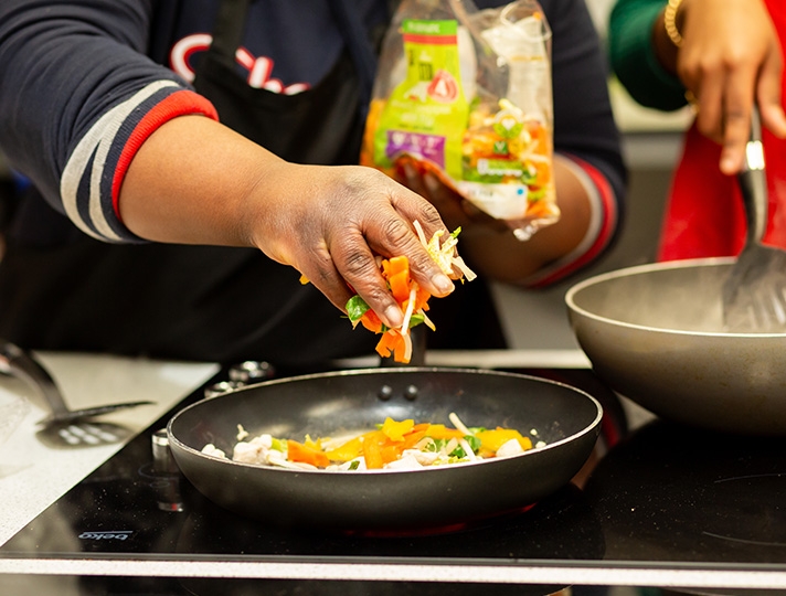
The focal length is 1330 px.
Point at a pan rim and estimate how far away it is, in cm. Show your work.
Location: (389, 370)
Edge pixels: (167, 429), (601, 410)
Apparent size = √((601 - 167)² + (429 - 410)²) = 434 px
Physical size ≈ 29.9 cm
Distance = focal length × physical size / apparent size = 1330 × 29.9 / 434 = 91.6 cm
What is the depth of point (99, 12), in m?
0.939
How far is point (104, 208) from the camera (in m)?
0.857
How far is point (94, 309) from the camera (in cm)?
119.0
